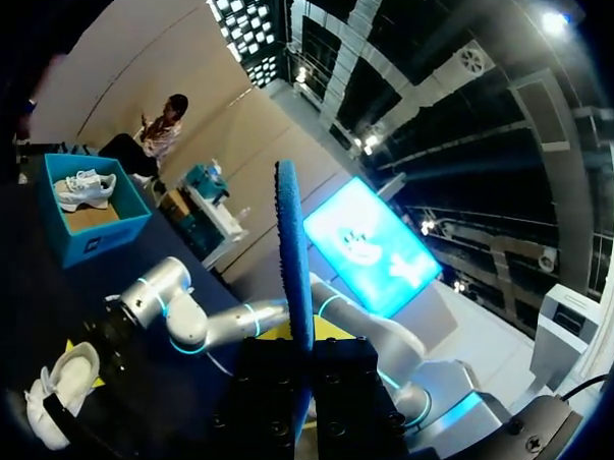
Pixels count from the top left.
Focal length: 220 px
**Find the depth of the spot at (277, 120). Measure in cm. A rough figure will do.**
224 centimetres

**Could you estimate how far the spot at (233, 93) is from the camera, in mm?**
2214 millimetres

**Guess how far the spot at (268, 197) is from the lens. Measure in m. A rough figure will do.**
2.23 metres

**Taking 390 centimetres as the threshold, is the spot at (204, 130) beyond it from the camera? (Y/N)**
N

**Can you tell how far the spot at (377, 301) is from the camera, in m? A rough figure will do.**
1.48 metres

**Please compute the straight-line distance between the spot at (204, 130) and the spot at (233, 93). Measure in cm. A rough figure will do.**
61 centimetres

